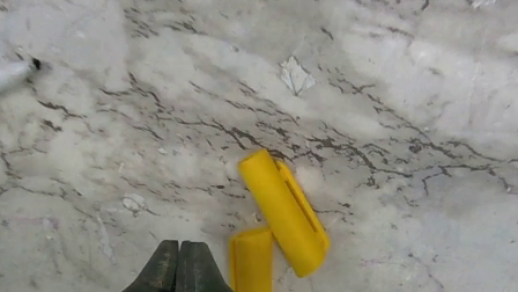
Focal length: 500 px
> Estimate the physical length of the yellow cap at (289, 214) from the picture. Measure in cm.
about 4.1 centimetres
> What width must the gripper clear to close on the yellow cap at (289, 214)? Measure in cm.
about 1.4 centimetres
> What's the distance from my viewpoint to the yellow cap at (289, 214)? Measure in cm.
about 15.8 centimetres
